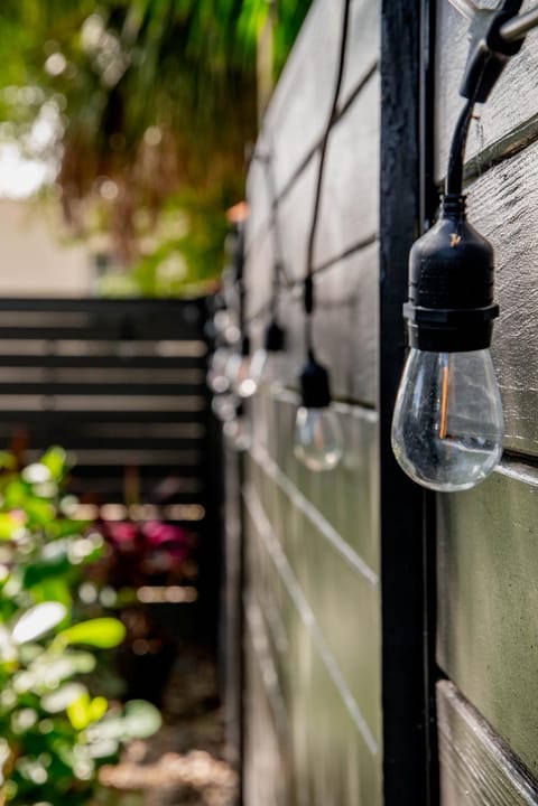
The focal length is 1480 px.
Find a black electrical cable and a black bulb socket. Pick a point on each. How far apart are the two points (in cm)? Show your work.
Black electrical cable: pixel (458, 151), depth ≈ 62.9 cm
Black bulb socket: pixel (451, 286), depth ≈ 63.0 cm
Offset in the image plane ≈ 5.7 cm
Depth offset = 63.0 - 62.9 = 0.1 cm
Distance = √(offset in the image plane² + depth offset²) = √(5.7² + 0.1²) = 5.7 cm
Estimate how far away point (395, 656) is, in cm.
83.7
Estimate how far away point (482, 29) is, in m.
0.612
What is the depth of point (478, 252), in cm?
63.0
